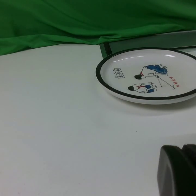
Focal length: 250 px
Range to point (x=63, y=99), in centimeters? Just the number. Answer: 41.3
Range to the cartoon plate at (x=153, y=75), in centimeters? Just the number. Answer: 45.0
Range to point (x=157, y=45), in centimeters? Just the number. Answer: 56.8
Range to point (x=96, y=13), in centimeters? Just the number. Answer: 59.8
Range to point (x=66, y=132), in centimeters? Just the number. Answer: 34.3
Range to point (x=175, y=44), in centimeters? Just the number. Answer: 57.1
